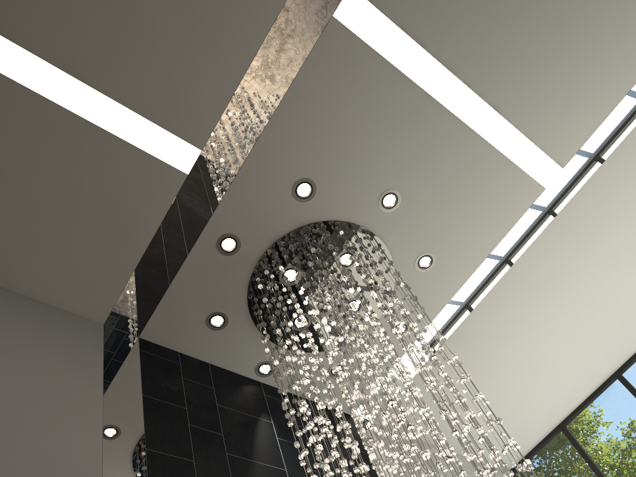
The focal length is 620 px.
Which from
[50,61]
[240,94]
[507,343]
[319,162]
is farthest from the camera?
[507,343]

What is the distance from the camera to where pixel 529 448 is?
7173 millimetres

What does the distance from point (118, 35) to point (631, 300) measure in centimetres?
530

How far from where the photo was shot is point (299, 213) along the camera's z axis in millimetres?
4933

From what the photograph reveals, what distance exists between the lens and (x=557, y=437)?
23.1 ft

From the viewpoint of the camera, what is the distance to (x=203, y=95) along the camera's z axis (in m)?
4.37

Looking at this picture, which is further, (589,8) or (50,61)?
(589,8)

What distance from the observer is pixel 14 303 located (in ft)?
14.8

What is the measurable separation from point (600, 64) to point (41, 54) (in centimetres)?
391

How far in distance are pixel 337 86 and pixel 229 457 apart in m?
2.75

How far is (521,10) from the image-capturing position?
4673mm

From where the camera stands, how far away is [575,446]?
6.76 m

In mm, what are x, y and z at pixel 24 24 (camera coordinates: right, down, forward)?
(-1697, -1199, 3938)

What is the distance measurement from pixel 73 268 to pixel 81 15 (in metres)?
1.69

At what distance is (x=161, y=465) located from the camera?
154 inches

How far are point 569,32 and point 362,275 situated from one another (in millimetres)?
2255

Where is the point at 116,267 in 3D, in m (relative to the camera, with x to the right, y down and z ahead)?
(-1.52, 0.22, 4.74)

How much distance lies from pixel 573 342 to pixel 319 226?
128 inches

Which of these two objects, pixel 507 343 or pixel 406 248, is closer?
pixel 406 248

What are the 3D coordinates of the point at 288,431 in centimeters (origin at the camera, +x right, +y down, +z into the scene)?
(-26, 166, 516)

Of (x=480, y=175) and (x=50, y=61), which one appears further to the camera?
(x=480, y=175)

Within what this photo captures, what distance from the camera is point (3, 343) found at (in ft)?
13.3

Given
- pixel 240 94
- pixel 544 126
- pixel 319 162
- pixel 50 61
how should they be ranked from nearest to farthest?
pixel 50 61
pixel 240 94
pixel 319 162
pixel 544 126
